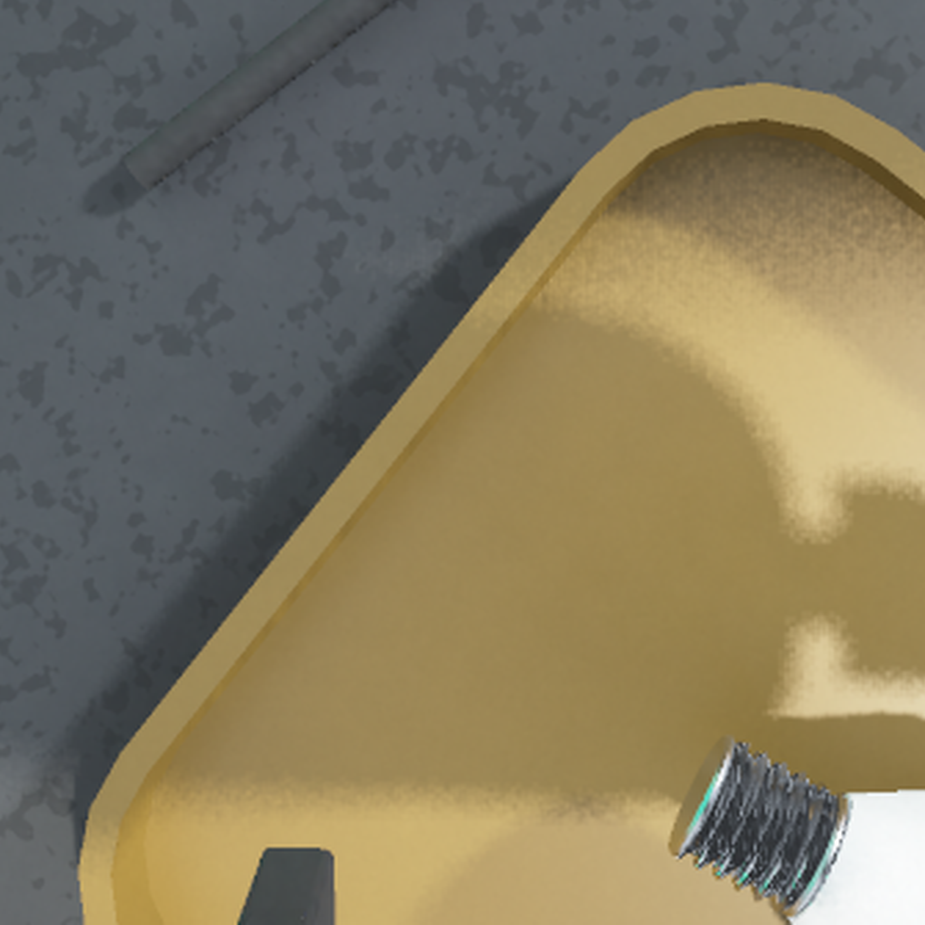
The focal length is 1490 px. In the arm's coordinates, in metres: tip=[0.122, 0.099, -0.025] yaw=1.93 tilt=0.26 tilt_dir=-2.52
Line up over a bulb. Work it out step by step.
Bulb: pixel (887, 851)
Going straight down, the gripper lands at: (788, 720)
Offset right in the image ≈ 0.009 m
Offset up in the image ≈ -0.009 m
Image right, in the arm's axes = (cos(yaw), sin(yaw)) = (cos(1.93), sin(1.93)) = (-0.352, 0.936)
Image up, in the arm's axes = (-sin(yaw), cos(yaw)) = (-0.936, -0.352)
Move = offset right × image right + offset up × image up = 0.009 × (-0.352, 0.936) + (-0.009) × (-0.936, -0.352) = (0.005, 0.012) m
Goal = tip + move = (0.122, 0.099) + (0.005, 0.012) = (0.127, 0.111) m
Length of the move = √(0.005² + 0.012²) = 0.013 m
Lined up before the move (within 0.02 m)? 0.013 < 0.02, so yes
